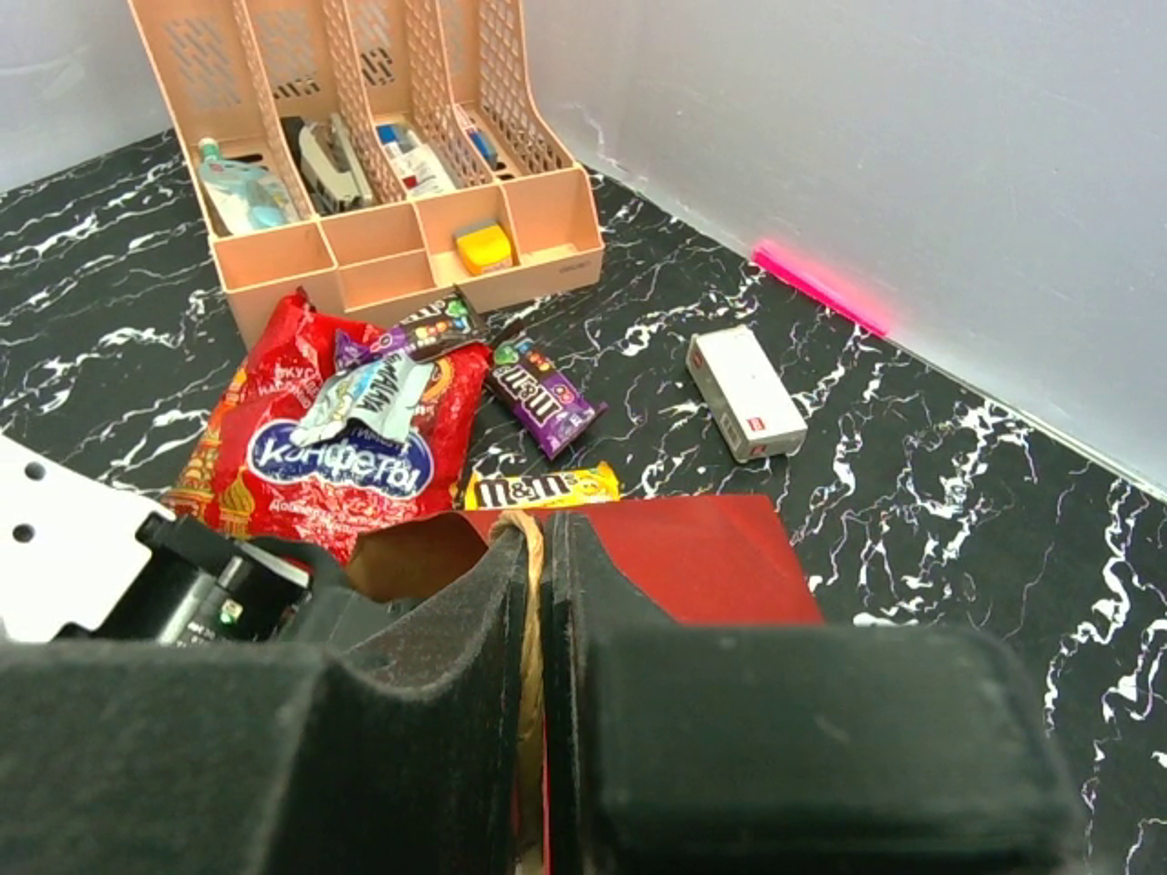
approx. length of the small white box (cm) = 11.9
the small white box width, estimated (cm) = 6.2
